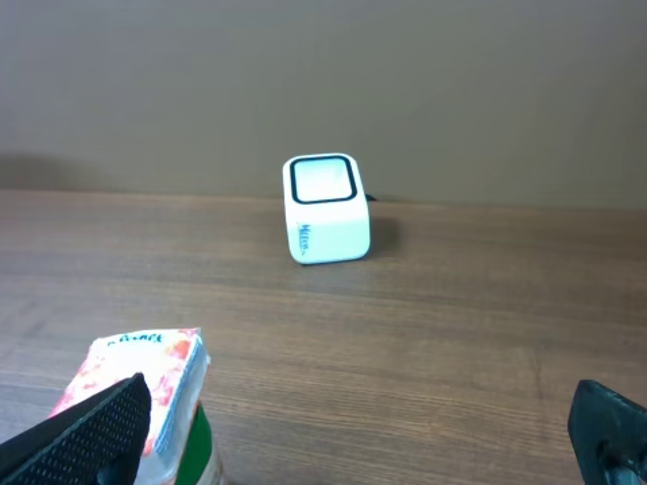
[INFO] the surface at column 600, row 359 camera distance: 327 mm
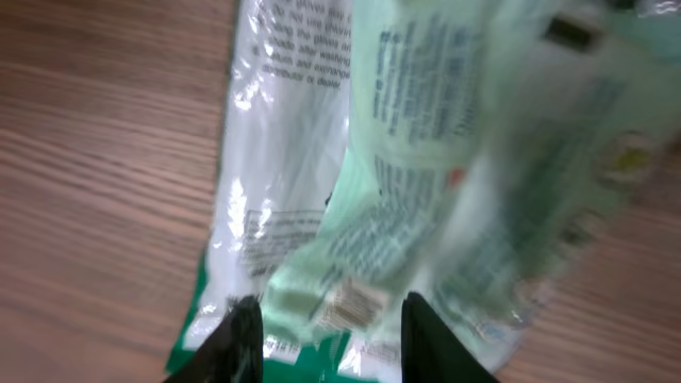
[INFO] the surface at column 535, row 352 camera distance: 162 mm
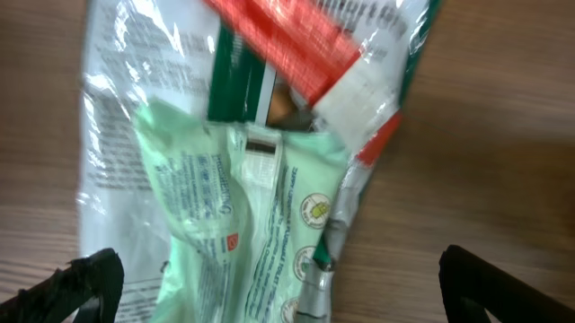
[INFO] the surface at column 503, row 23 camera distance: 129 mm
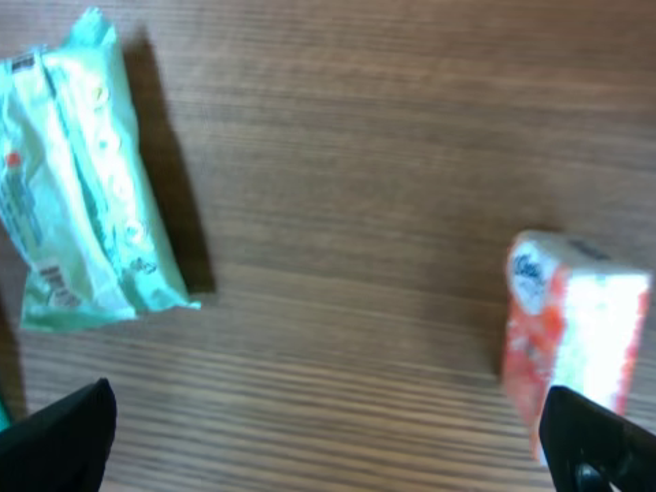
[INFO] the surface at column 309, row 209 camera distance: 198 mm
